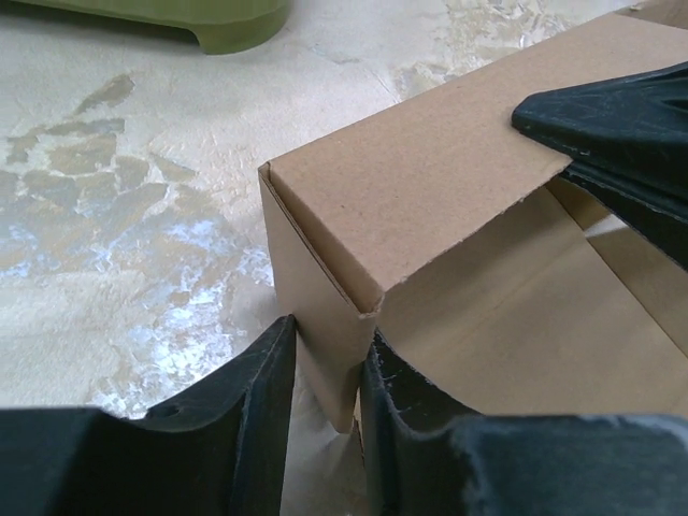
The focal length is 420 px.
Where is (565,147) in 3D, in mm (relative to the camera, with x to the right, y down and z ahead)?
(60, -32, 116)

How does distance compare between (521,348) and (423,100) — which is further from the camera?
(521,348)

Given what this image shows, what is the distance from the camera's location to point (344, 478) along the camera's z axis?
0.535 ft

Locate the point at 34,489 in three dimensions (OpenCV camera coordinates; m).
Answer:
(-0.023, 0.016, 0.030)

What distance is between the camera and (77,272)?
0.560 feet

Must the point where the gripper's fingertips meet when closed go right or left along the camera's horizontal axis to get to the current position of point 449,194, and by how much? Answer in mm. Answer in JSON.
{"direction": "right", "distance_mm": 33}

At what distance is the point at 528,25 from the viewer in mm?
316

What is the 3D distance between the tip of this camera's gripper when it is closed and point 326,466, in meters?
0.058

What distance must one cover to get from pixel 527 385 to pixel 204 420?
16.9 cm

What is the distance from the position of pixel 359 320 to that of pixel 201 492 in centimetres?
4.9

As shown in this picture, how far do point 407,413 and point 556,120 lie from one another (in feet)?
0.299

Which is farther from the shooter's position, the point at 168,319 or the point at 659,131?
the point at 168,319

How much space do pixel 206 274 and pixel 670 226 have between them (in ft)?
0.544

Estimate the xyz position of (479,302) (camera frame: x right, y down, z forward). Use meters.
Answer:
(0.064, 0.020, 0.207)

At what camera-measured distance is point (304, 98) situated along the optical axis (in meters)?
0.236

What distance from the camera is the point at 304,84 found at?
0.240m

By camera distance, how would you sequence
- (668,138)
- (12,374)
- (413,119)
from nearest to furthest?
(668,138), (413,119), (12,374)

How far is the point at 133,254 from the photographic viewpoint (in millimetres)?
179

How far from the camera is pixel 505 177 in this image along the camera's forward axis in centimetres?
10.9

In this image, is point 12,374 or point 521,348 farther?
point 521,348

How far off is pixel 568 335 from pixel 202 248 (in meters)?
0.182

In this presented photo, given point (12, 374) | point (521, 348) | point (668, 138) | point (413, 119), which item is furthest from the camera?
point (521, 348)

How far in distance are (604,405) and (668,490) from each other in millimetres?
202

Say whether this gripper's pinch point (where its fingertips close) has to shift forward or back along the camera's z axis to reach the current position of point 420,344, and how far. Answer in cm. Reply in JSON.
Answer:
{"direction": "forward", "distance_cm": 4.4}

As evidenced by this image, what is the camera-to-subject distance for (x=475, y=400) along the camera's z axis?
0.613 ft

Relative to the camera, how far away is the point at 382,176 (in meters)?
0.107

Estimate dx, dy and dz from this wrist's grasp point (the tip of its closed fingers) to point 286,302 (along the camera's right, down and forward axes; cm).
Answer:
(-1.5, -1.0, 0.3)
